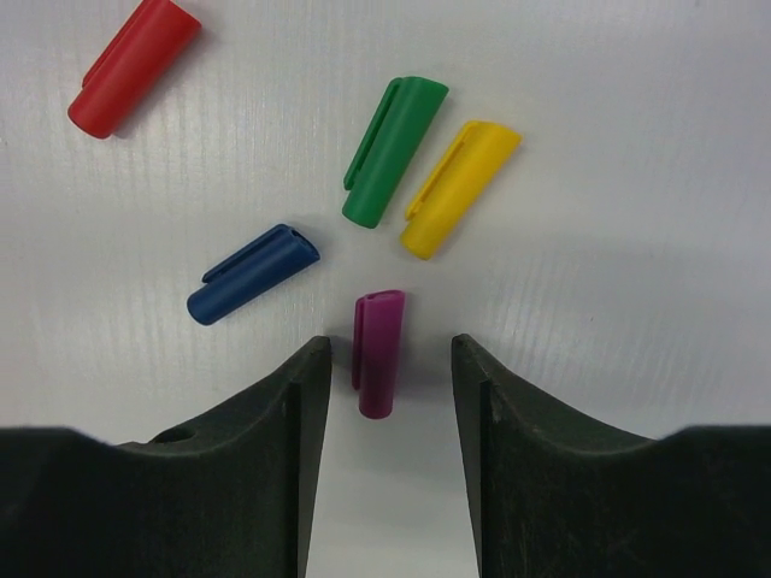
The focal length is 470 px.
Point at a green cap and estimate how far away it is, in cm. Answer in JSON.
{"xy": [411, 102], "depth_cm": 11.9}
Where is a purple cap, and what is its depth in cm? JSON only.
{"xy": [378, 310], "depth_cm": 13.8}
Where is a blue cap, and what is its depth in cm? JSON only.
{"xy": [277, 255], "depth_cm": 13.3}
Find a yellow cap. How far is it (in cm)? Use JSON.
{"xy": [480, 149], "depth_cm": 12.3}
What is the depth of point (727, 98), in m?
0.126
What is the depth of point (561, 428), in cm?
7.6
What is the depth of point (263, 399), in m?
0.093
